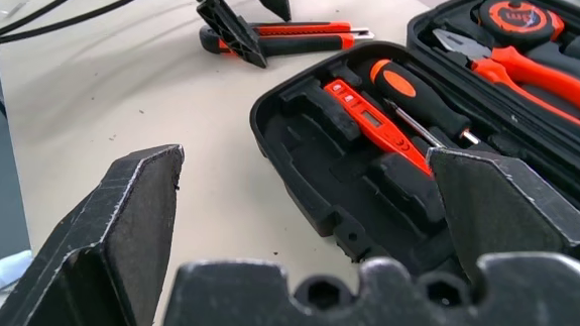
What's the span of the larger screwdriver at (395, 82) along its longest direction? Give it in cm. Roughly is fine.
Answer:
9 cm.
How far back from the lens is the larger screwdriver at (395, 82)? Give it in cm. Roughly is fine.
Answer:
28 cm.
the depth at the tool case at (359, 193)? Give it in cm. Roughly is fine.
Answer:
24 cm.
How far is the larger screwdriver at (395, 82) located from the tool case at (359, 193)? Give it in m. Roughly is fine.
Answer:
0.09 m.
